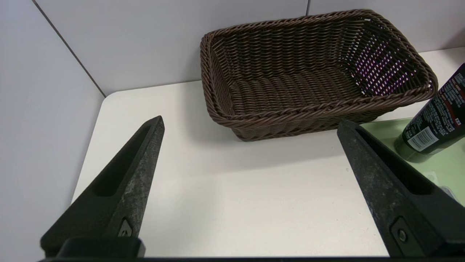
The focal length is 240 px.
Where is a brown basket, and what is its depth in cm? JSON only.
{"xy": [312, 72], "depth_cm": 44.4}
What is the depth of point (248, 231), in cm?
30.2
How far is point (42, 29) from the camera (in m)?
0.341
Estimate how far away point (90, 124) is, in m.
0.429
